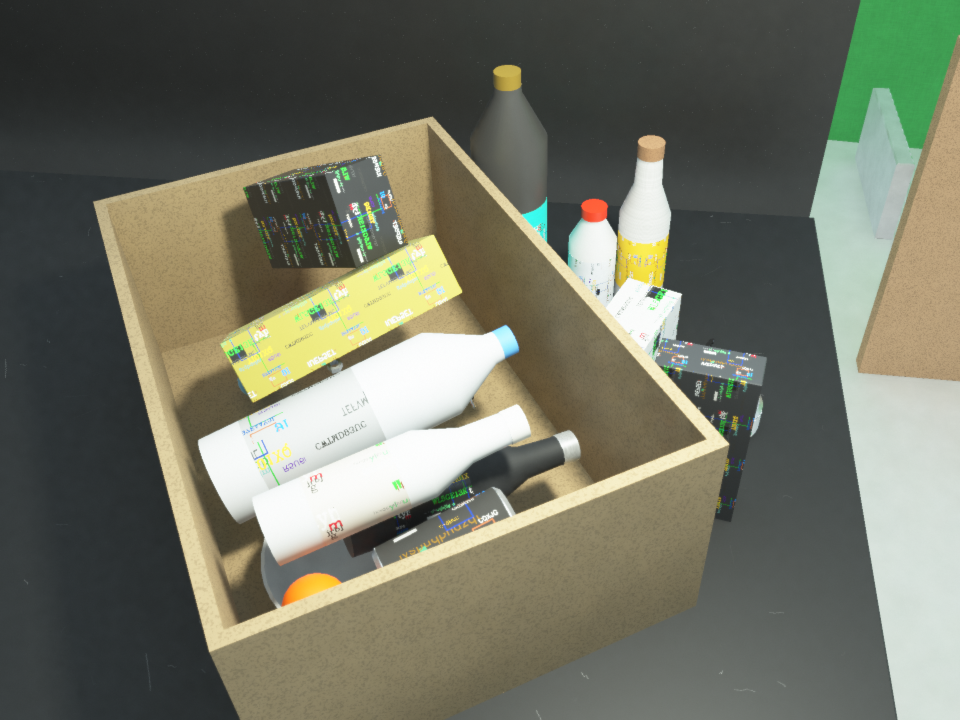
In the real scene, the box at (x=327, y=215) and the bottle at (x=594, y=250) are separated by 14 in, point to point.
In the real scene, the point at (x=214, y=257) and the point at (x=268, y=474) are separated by 15 in, point to point.
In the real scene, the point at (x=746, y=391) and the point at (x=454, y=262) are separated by 19 in, point to point.
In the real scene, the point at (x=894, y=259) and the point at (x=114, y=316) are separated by 64 in, point to point.
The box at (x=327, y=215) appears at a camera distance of 35 in.
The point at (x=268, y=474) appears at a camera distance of 32 in.
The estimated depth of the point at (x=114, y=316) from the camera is 47 in.
